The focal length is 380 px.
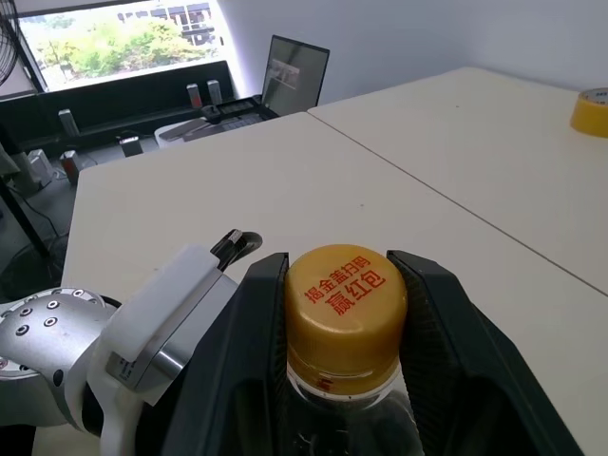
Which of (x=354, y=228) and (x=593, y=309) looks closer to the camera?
(x=593, y=309)

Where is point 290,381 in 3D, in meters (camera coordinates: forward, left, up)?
(0.091, 0.002, -0.037)

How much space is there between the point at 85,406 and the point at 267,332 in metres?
0.156

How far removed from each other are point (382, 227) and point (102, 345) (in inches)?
11.98

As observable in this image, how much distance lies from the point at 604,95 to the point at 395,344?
638 millimetres

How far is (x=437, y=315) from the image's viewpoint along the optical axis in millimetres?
69

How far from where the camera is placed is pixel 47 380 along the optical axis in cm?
17.3

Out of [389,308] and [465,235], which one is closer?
[389,308]

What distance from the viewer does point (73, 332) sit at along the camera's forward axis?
0.603 ft

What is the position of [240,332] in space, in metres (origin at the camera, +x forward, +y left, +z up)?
(0.065, 0.010, -0.018)

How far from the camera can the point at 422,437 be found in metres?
0.075

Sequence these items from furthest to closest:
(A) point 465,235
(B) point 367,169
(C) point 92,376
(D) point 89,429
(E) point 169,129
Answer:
(E) point 169,129
(B) point 367,169
(A) point 465,235
(D) point 89,429
(C) point 92,376

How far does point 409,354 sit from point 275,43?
3.725ft

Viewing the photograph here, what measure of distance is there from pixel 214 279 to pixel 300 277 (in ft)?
0.186

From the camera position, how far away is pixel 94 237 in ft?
1.379

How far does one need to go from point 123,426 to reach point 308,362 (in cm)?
9.5

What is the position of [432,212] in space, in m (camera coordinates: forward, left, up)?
(0.395, -0.141, 0.018)

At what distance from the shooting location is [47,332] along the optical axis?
184 millimetres

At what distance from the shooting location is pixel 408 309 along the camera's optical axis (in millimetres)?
81

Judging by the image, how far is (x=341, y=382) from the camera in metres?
0.081

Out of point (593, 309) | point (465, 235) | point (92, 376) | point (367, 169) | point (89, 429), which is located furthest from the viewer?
point (367, 169)

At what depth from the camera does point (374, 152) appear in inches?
20.73
